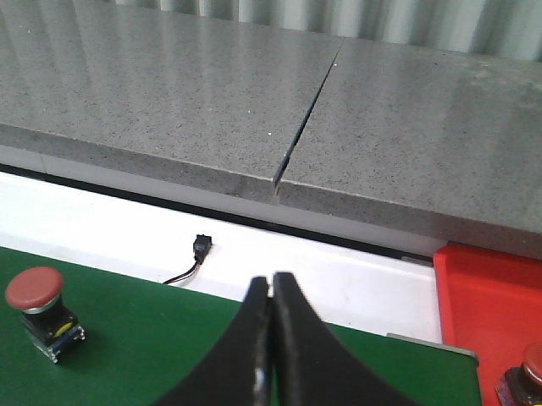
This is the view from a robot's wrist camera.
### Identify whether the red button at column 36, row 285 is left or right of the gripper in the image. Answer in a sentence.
From the hand's current position, the red button at column 36, row 285 is to the left.

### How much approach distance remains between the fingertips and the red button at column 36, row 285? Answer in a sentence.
Looking down the gripper's axis, the fingertips are behind the red button at column 36, row 285 by 6.4 inches.

